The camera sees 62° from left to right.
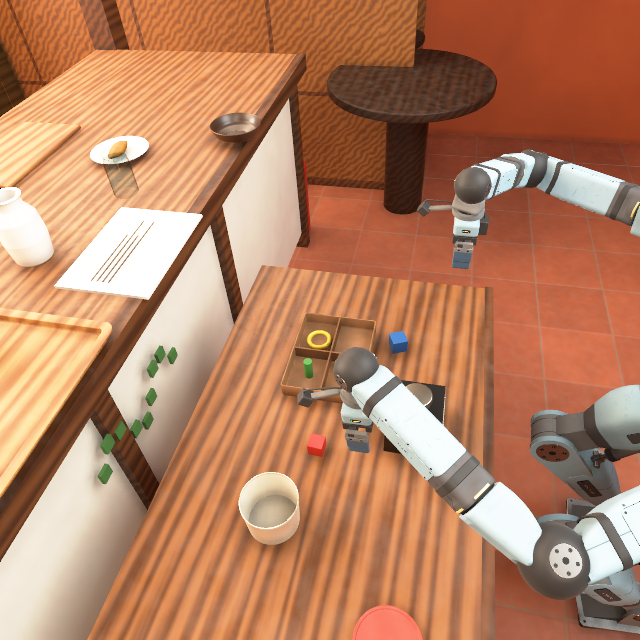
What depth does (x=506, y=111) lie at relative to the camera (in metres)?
3.841

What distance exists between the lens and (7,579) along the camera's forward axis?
3.488 ft

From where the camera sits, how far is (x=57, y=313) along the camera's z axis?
4.223 feet

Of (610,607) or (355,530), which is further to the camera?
(610,607)

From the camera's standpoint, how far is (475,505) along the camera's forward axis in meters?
0.774

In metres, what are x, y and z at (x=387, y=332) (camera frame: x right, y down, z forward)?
(0.185, 0.034, 1.460)

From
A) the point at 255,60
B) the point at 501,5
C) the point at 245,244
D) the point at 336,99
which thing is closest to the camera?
the point at 245,244

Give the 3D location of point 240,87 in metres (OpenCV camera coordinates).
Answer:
(-0.331, -0.968, 2.216)

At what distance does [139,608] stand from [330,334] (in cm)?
77.4

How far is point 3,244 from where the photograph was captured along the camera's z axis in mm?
1366

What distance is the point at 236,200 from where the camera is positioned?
202.5cm

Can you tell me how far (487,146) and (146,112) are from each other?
265.8 centimetres

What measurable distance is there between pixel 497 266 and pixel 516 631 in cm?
182.5

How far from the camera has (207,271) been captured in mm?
1840

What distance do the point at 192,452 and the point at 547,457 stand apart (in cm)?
108.5

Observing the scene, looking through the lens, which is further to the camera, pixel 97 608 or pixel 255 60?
pixel 255 60

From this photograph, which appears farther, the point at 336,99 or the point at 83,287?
the point at 336,99

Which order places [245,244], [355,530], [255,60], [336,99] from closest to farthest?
[355,530], [245,244], [255,60], [336,99]

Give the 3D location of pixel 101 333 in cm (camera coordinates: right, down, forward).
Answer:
(-48.8, 3.0, 118.8)

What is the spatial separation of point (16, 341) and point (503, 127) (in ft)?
12.145

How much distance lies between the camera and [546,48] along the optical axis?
350.4 cm

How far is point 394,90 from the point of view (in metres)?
2.748

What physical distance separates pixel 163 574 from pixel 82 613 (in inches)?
19.15
